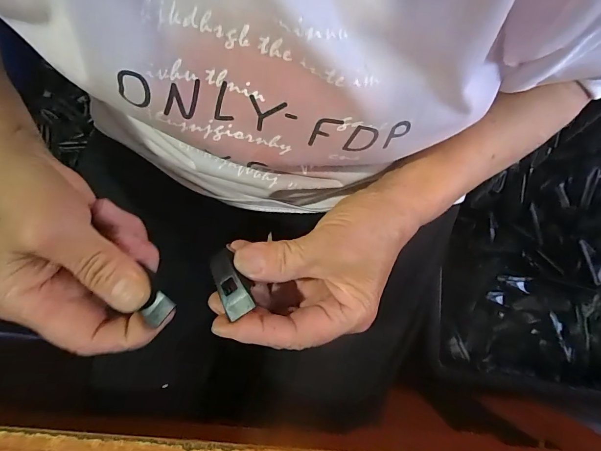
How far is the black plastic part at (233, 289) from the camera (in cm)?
20.0
